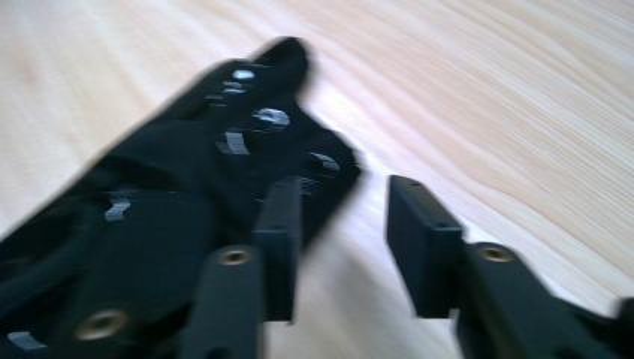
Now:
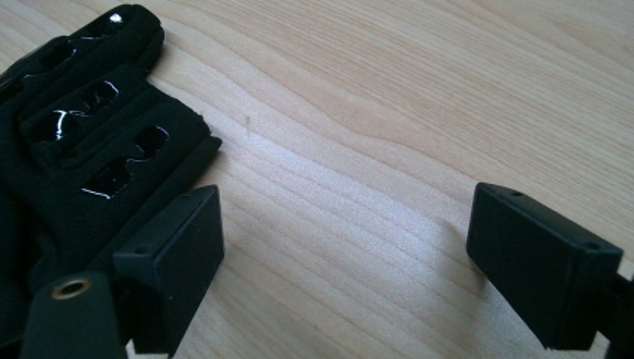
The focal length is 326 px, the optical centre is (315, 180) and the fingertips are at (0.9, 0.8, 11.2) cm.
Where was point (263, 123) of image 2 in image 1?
[399, 160]
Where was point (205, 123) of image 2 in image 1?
[355, 155]
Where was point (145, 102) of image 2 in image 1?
[309, 130]
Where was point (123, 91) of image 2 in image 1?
[292, 119]
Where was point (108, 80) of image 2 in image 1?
[280, 106]
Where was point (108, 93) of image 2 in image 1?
[281, 118]
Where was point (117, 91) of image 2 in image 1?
[287, 118]
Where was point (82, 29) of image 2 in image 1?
[255, 56]
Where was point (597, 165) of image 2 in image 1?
out of view
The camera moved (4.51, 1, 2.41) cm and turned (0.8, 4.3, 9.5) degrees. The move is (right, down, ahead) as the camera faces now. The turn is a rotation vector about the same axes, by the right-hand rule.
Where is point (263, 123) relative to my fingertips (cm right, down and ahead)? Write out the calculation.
Match in image 1: (399, 160)
Lens distortion: small
With the camera's turn undone = (399, 160) rotated by (-0.8, -4.3, -9.5) degrees = (369, 153)
Shift in x = 369 - 263 = 106 px
Pixels from centre = 369 - 315 = 54 px
Depth = (focal length × move right - pixels from centre × move ahead) / shift = (326 × 4.51 - 54 × 2.41) / 106 = (1470.26 - 130.14) / 106 = 1340.12 / 106 = 12.6 cm
Right of the camera = (x - centre x) × depth / focal length = (263 - 315) × 12.6 / 326 = -2.0 cm
Down from the camera = (y - centre y) × depth / focal length = (123 - 180) × 12.6 / 326 = -2.2 cm
Offset = (right, down, depth) - fingertips = (-2.0, -2.2, 12.6) - (0.9, 0.8, 11.2) = (-2.9, -3.0, 1.4) cm
Would the fingertips close on that exact spot? no
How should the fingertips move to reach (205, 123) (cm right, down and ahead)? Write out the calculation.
Match in image 1: (355, 155)
Lens distortion: small
With the camera's turn undone = (355, 155) rotated by (-0.8, -4.3, -9.5) degrees = (326, 155)
Shift in x = 326 - 205 = 121 px
Pixels from centre = 326 - 315 = 11 px
Depth = (focal length × move right - pixels from centre × move ahead) / shift = (326 × 4.51 - 11 × 2.41) / 121 = (1470.26 - 26.51) / 121 = 1443.75 / 121 = 11.9 cm
Right of the camera = (x - centre x) × depth / focal length = (205 - 315) × 11.9 / 326 = -4.0 cm
Down from the camera = (y - centre y) × depth / focal length = (123 - 180) × 11.9 / 326 = -2.1 cm
Offset = (right, down, depth) - fingertips = (-4.0, -2.1, 11.9) - (0.9, 0.8, 11.2) = (-4.9, -2.9, 0.7) cm
Would the fingertips close on that exact spot? no
